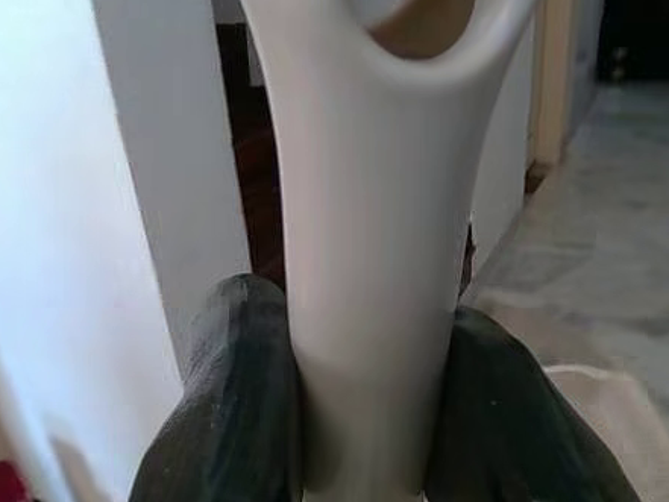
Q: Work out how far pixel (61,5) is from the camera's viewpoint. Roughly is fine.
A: 51 cm.
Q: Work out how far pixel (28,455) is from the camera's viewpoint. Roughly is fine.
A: 100 cm.
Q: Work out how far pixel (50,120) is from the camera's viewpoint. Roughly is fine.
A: 59 cm.
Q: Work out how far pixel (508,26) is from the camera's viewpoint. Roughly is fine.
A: 6 cm.
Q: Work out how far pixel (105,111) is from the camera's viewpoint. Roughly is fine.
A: 54 cm.
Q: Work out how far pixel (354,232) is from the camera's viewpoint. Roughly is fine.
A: 7 cm.
